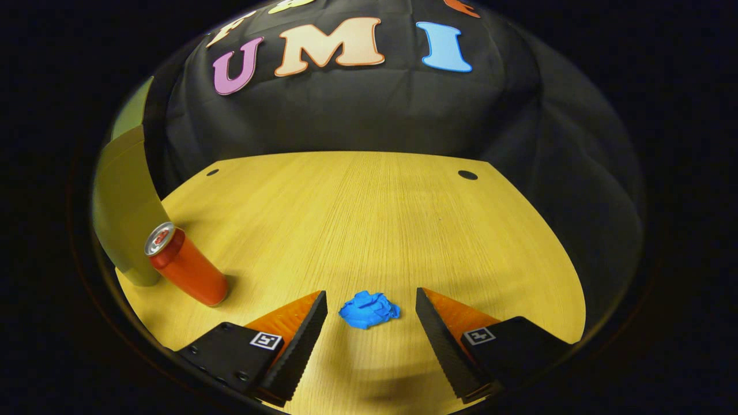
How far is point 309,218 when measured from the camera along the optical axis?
0.997 ft

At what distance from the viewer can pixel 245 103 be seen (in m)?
0.462

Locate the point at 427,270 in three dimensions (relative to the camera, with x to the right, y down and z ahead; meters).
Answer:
(0.080, 0.061, 0.219)

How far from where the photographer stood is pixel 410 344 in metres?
0.145

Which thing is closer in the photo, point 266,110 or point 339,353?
point 339,353

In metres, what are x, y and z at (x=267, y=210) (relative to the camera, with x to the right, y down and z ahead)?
(-0.179, -0.036, 0.325)

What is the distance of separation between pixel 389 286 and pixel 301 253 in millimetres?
124

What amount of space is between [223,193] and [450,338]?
54.6 cm

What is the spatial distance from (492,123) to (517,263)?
56.2 centimetres

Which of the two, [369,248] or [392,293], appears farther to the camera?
[369,248]

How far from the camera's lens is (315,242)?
25.9cm

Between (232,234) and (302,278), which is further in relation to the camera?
(232,234)

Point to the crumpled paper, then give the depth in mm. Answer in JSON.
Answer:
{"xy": [369, 309], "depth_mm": 161}

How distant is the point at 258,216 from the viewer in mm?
310

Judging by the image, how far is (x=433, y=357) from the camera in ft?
0.425

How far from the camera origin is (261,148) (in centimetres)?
62.5

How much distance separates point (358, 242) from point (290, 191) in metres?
0.222

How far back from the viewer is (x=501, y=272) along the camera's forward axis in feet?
0.671
